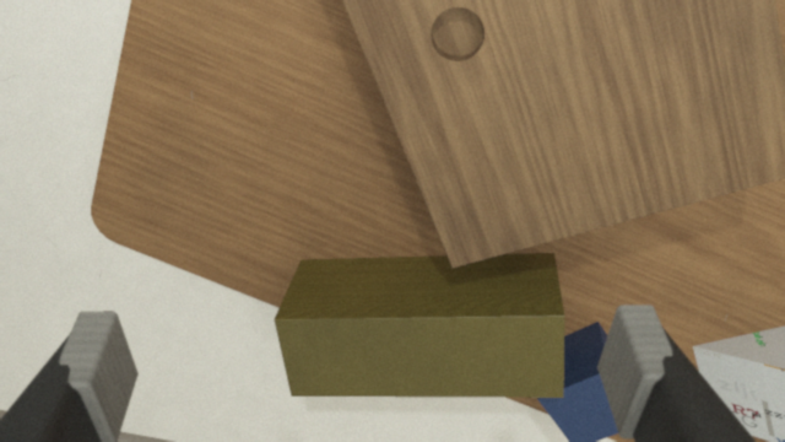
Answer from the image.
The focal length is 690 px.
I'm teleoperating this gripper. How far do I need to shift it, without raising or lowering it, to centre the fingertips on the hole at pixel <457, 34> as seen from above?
2.0 cm.

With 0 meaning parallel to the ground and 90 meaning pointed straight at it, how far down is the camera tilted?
61°.

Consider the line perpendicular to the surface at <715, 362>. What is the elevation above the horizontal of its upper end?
49°.

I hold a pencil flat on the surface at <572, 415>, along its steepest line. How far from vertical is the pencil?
90°.

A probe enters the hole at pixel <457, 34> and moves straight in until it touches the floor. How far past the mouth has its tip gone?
0.6 cm.

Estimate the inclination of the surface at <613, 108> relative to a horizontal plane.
0°.

